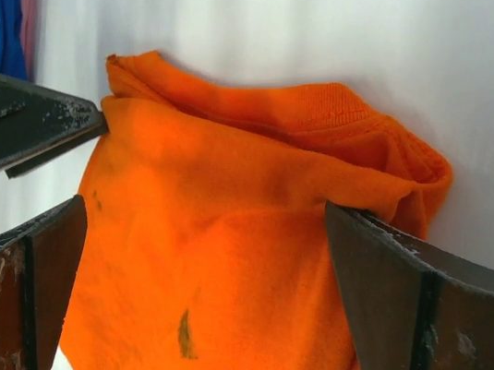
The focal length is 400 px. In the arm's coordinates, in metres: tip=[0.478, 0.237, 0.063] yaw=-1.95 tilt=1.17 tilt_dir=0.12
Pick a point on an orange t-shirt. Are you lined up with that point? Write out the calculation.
Orange t-shirt: at (206, 292)
Spot straight below the gripper: (244, 204)
Error right in the image ≈ -0.024 m
Error up in the image ≈ -0.040 m
Image right, in the arm's axes = (cos(yaw), sin(yaw)) = (cos(-1.95), sin(-1.95)) = (-0.370, -0.929)
Image up, in the arm's axes = (-sin(yaw), cos(yaw)) = (0.929, -0.370)
Move = error right × image right + error up × image up = -0.024 × (-0.370, -0.929) + (-0.040) × (0.929, -0.370) = (-0.028, 0.037) m
Goal = tip + move = (0.478, 0.237) + (-0.028, 0.037) = (0.450, 0.274) m
Distance to move = √((-0.028)² + 0.037²) = 0.046 m
Lined up (within 0.02 m)? 0.046 ≥ 0.02, so no
